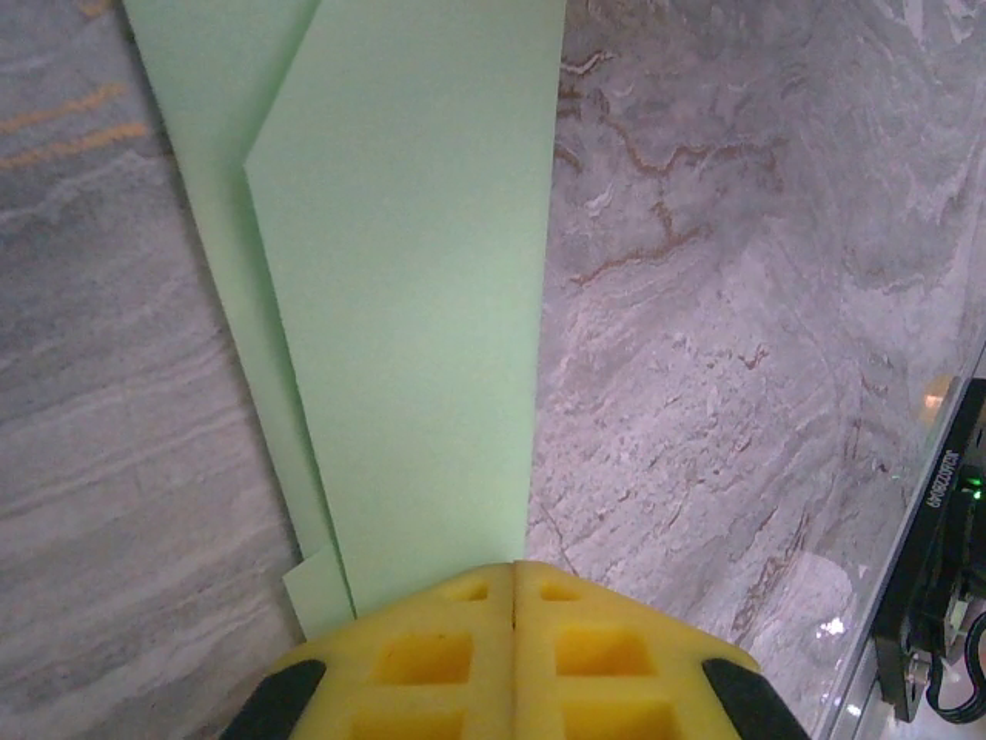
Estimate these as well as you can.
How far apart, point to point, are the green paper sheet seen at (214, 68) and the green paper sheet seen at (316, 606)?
Approx. 6.2 centimeters

